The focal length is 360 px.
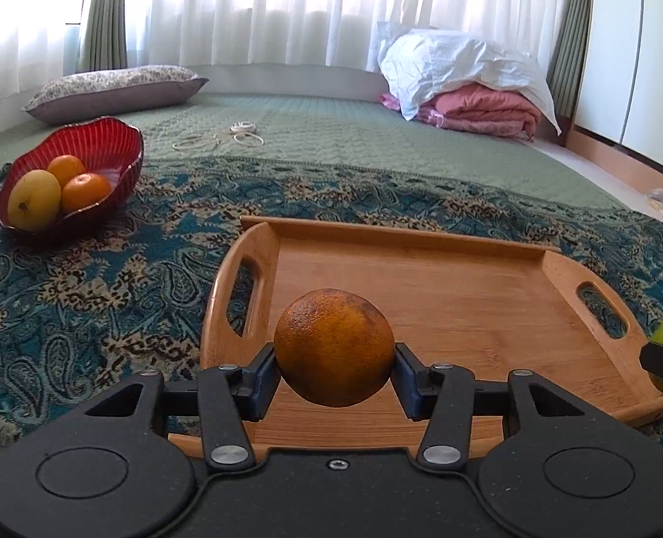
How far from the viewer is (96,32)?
3.402 feet

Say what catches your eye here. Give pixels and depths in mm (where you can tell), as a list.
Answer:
- pillow (116, 87): 940 mm
- yellow mango (34, 199): 275 mm
- green quilt (339, 126)
- blue paisley blanket (97, 296): 256 mm
- wooden tray (461, 306): 296 mm
- red bowl (111, 140): 414 mm

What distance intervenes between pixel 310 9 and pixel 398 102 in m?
0.57

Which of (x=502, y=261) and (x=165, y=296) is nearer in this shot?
(x=165, y=296)

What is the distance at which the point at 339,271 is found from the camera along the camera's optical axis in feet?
1.05

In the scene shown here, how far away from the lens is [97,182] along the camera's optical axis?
1.124 ft

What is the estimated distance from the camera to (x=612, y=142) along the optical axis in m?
1.13

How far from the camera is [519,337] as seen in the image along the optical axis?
267 millimetres

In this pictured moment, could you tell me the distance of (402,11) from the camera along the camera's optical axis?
1274 mm

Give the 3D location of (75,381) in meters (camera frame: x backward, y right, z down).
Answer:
(-0.187, -0.169, 0.075)

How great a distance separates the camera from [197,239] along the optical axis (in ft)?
1.14

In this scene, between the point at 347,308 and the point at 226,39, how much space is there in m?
1.62

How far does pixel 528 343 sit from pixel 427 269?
120mm

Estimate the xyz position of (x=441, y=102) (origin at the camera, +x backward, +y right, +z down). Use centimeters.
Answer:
(-117.4, 39.9, -60.2)

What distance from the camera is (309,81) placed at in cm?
145.8

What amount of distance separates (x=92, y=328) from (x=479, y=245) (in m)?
0.38

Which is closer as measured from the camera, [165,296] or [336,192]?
[165,296]

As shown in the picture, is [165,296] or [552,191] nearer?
[165,296]
